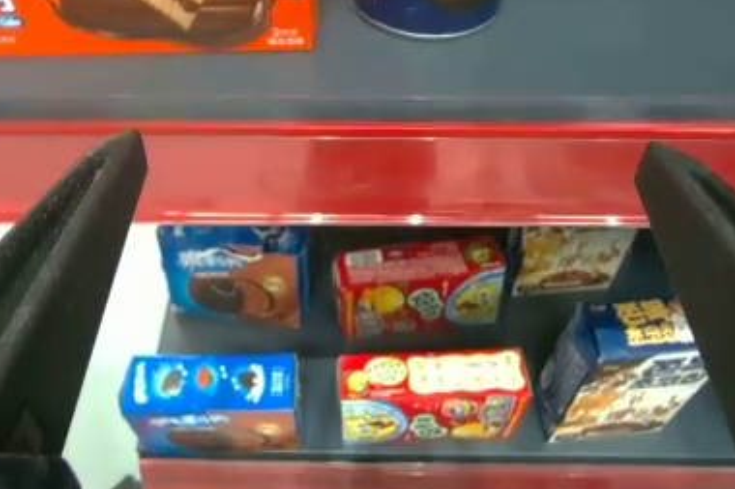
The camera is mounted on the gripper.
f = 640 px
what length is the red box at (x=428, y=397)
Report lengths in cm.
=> Around 14.6 cm
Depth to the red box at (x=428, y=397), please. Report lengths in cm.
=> Around 48.2 cm
